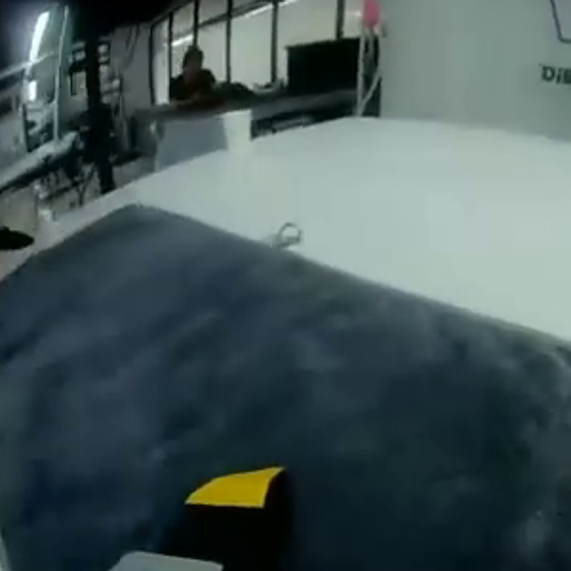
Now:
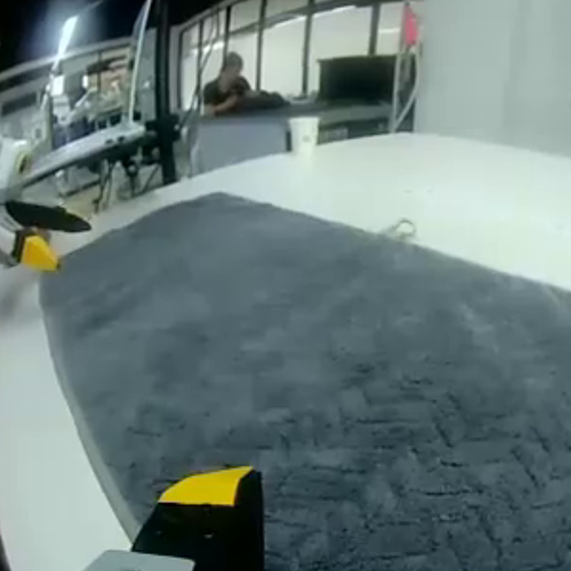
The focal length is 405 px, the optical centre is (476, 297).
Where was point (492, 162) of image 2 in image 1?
[426, 147]
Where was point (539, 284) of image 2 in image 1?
[415, 302]
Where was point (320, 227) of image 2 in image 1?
[207, 241]
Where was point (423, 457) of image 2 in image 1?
hidden
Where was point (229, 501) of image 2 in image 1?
on the gripper
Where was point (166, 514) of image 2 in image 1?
on the gripper
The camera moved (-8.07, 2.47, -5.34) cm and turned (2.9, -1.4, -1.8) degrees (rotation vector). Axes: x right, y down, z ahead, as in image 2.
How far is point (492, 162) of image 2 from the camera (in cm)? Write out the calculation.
Same point in image 1: (426, 147)
Lens distortion: too large to triangulate
Depth ~ 64.9 cm
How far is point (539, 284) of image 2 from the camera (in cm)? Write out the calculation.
Same point in image 1: (415, 302)
Lens distortion: small
With the camera's turn undone = (415, 302) rotated by (-2.9, 1.4, 1.8) degrees = (425, 321)
Disparity in x = 425 - 539 = -114 px
Pixels from centre = 425 - 476 = -51 px
Depth = (focal length * move right - pixels from centre * move ahead) / disparity = (405 * (-8.07) - (-51) * (-5.34)) / (-114) = (-3268.35 - 272.34) / (-114) = -3540.69 / (-114) = 31.1 cm
